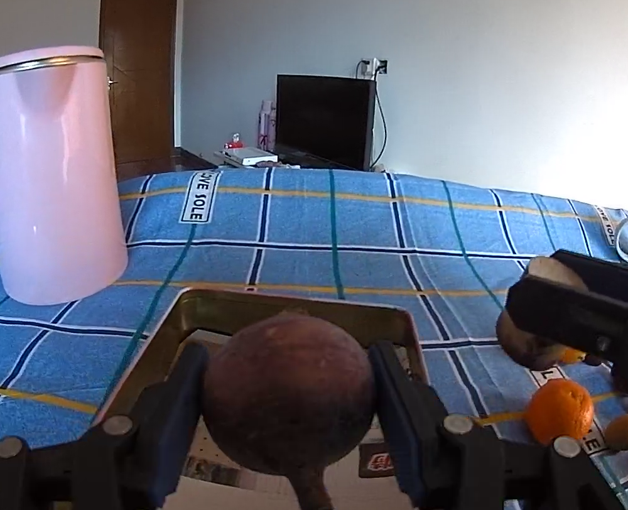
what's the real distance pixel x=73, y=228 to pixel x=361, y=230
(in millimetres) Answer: 299
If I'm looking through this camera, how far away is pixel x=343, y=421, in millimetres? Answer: 90
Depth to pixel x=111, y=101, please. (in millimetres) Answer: 3544
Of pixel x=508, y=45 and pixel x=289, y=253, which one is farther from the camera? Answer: pixel x=508, y=45
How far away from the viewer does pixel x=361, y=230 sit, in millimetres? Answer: 433
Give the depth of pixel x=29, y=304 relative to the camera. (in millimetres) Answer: 270
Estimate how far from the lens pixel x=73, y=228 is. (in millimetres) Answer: 276
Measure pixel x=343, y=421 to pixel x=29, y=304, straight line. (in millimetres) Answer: 315
